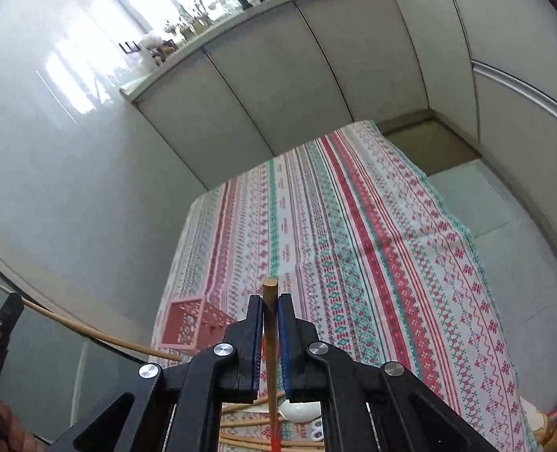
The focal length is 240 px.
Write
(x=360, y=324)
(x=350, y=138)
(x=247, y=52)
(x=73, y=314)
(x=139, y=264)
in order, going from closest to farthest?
(x=360, y=324) → (x=73, y=314) → (x=350, y=138) → (x=139, y=264) → (x=247, y=52)

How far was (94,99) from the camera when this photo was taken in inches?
25.77

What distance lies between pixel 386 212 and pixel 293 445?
14.79 inches

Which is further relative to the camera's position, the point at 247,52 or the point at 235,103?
the point at 235,103

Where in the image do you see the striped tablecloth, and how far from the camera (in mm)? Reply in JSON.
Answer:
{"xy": [369, 239], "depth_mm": 355}

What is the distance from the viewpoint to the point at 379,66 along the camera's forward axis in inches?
31.90

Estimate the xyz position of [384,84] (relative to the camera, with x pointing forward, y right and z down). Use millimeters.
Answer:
(866, 463, -627)

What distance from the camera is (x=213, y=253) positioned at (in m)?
0.537

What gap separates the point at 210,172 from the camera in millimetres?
1180

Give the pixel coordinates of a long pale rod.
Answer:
(84, 330)

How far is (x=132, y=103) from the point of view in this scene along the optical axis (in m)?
0.859

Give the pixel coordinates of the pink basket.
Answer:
[191,324]

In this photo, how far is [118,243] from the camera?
646 millimetres

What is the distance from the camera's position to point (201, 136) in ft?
3.406

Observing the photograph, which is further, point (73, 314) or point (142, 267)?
point (142, 267)

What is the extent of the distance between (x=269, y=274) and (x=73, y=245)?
546mm

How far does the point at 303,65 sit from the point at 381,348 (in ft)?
3.230

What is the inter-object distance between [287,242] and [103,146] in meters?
0.744

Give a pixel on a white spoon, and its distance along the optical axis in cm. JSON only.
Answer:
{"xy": [302, 411], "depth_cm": 23.1}

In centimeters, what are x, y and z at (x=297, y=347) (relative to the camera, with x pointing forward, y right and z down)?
(8.1, 0.7, 4.4)

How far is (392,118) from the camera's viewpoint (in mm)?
980
